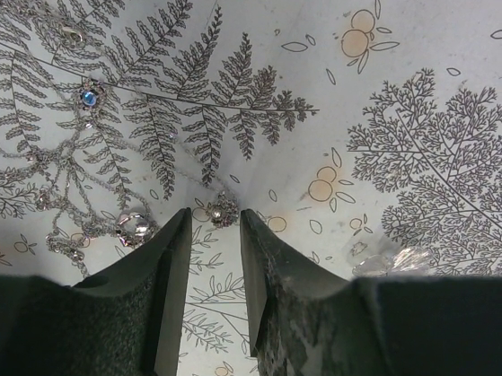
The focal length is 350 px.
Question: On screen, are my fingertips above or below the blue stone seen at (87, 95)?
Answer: Below.

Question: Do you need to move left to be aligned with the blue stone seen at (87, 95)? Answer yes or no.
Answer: Yes.

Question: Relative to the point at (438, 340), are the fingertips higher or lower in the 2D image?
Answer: Higher.

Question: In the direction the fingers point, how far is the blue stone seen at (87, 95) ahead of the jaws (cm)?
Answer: 2.3

